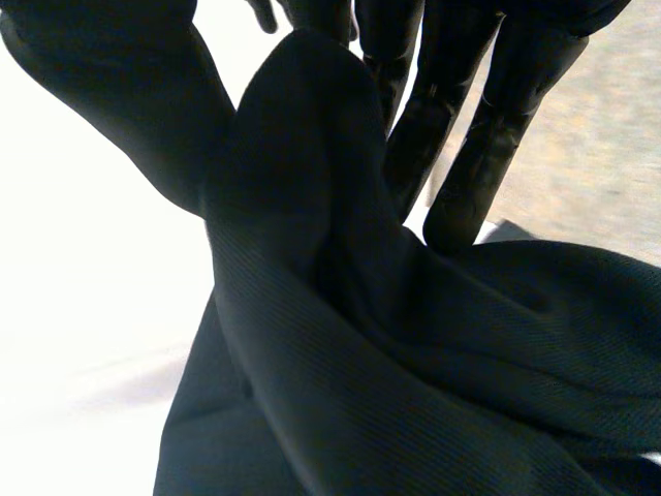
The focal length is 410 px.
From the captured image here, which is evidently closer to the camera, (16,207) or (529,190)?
(16,207)

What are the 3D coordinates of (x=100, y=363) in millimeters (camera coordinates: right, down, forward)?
(-361, 189, 645)

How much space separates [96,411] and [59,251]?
244mm

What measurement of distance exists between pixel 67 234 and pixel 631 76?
822 millimetres

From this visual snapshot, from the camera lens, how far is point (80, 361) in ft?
2.06

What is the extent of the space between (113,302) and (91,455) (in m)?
0.22

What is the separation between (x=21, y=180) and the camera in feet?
1.67

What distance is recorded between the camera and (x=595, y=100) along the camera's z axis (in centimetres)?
61.0

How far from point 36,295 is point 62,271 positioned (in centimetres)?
4.7

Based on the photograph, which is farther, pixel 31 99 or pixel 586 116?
pixel 586 116

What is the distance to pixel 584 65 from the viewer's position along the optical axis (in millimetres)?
616

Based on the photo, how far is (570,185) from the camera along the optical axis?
65.9 centimetres

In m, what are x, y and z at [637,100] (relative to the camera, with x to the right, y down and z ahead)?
(0.438, -0.203, 0.567)

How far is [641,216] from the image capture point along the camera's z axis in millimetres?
583

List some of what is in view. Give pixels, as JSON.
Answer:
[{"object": "shorts", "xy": [311, 207]}]

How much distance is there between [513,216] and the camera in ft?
2.47

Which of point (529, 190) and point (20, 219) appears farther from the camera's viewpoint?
point (529, 190)

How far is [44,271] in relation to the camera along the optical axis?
22.24 inches
